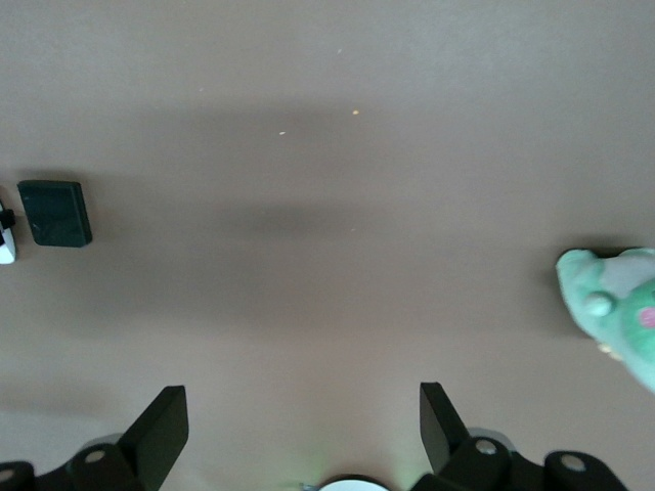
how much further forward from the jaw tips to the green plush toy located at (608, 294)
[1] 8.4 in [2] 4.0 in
[1]
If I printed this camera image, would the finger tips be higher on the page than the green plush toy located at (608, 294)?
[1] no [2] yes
[1]
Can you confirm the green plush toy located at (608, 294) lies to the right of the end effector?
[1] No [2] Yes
[2]
